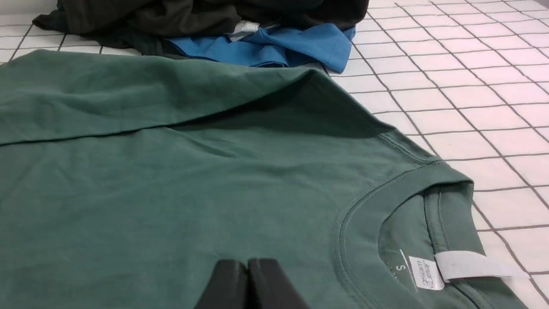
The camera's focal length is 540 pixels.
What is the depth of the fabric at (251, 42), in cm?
58.1
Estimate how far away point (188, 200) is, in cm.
38.4
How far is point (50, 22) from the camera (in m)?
0.666
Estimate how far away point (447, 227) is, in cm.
35.1
